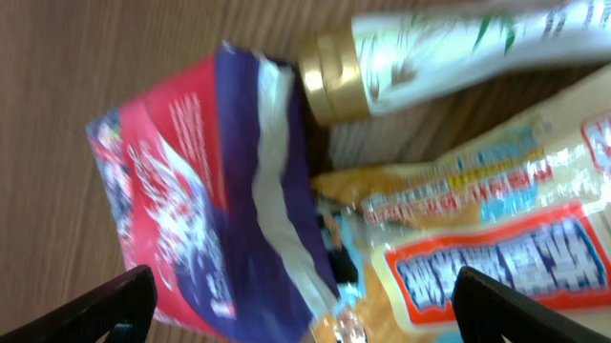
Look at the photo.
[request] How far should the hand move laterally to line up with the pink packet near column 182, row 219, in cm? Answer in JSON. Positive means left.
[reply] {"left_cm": 5.6}
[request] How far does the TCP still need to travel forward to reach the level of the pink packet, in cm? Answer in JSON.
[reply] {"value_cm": 4.9}
